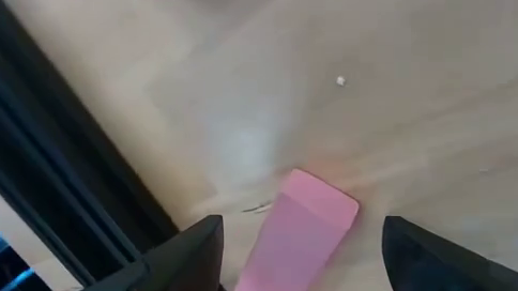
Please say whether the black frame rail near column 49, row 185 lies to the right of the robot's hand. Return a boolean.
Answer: False
